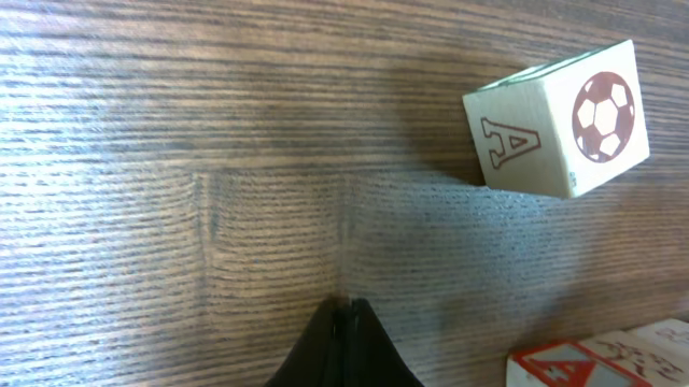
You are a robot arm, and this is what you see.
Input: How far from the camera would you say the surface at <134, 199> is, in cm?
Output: About 8.0 cm from the camera.
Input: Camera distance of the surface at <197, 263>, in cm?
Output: Depth: 8.6 cm.
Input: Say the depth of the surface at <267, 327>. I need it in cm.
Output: Depth: 9.4 cm.
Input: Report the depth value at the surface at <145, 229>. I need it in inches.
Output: That's 3.2 in.
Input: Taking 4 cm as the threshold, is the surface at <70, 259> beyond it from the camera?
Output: yep
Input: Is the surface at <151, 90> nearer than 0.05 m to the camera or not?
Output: nope
